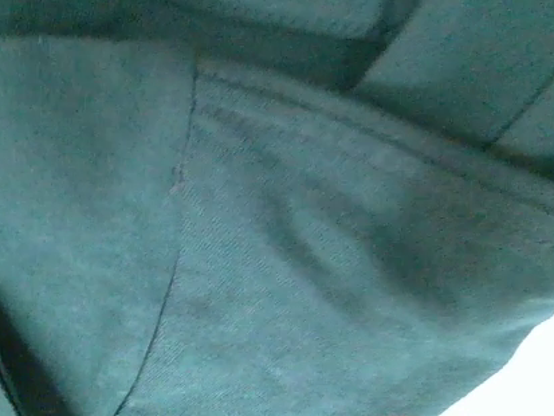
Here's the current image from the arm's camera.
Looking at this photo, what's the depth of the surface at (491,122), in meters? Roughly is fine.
About 0.10 meters
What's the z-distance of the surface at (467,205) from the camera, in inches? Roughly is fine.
About 4 inches
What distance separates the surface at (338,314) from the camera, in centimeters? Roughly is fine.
About 12 centimeters
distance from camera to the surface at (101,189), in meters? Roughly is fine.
About 0.12 meters
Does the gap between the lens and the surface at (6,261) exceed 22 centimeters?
Nope
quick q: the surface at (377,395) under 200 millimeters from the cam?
Yep
